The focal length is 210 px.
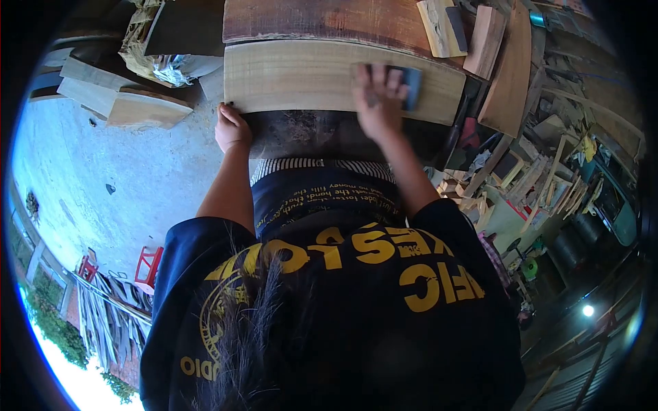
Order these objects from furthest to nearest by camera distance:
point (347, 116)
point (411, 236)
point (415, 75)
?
point (347, 116)
point (415, 75)
point (411, 236)

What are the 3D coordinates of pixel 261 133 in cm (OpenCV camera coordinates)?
(-15.2, -15.8, 41.9)

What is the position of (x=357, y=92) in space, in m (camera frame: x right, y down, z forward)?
(0.049, -0.214, 0.352)

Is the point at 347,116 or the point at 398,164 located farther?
the point at 347,116

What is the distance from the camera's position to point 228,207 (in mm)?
256

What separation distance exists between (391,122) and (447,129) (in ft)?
0.68

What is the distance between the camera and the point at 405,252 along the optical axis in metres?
0.17

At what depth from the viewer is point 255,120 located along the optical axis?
398 mm

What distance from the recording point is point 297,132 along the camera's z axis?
0.43 meters

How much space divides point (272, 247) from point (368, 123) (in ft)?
0.97

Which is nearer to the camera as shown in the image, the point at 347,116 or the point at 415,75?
the point at 415,75

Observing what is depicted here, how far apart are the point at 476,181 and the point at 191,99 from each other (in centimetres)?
142.2

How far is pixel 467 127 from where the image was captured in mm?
431

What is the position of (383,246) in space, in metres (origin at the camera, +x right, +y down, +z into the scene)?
(0.045, 0.035, 0.176)

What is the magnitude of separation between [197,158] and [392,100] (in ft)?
4.38

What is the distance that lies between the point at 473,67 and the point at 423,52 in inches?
5.02

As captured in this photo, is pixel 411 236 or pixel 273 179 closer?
pixel 411 236

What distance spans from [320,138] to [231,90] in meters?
0.22

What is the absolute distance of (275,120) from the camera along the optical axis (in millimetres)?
405

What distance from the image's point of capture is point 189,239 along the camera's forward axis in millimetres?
198

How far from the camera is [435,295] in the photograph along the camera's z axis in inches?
5.90

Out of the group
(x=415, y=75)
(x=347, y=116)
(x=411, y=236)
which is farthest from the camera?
(x=347, y=116)

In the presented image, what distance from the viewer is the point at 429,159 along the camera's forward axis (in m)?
0.50
